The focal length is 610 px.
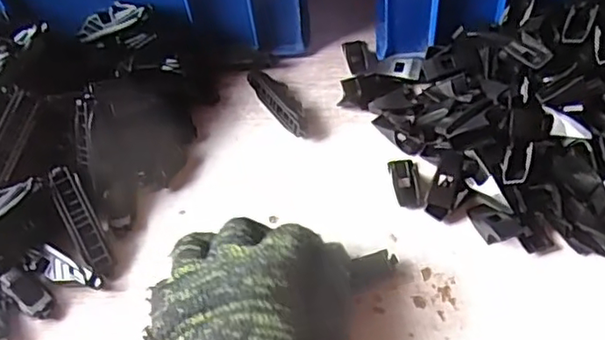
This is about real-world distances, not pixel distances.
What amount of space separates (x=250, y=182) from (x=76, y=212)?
0.120 metres

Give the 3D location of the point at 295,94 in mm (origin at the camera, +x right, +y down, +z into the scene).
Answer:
(-6, -62, 497)

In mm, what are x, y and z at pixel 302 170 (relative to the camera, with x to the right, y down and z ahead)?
(0, 0, 452)

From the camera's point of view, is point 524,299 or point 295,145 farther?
point 295,145

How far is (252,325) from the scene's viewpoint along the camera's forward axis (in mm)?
301

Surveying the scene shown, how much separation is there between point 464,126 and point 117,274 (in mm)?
251

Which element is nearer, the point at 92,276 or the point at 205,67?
the point at 92,276

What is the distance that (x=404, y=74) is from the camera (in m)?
0.486

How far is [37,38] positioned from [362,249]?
0.273m

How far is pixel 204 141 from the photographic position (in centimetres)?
47.2

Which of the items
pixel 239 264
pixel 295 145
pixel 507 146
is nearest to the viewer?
pixel 239 264

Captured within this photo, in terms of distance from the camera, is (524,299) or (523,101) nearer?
(524,299)

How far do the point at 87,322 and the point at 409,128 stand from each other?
0.260m

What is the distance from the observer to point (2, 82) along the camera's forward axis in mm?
419

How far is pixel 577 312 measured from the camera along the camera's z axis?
36.5 centimetres

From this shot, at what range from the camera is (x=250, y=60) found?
0.506 meters

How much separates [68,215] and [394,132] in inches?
9.27

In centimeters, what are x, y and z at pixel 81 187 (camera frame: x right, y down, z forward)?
(-14.9, 1.2, 41.5)

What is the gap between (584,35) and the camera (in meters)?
0.415

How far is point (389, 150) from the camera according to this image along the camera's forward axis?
0.446m

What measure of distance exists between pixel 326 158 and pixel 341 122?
1.45 inches

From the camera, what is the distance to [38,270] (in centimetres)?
39.8

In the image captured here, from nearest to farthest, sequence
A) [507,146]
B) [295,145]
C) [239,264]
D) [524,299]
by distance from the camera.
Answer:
[239,264] < [524,299] < [507,146] < [295,145]
